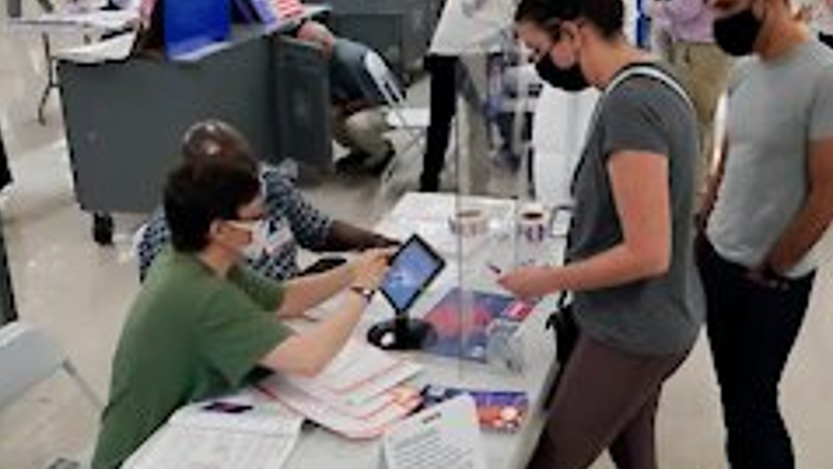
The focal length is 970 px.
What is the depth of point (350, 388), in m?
1.86
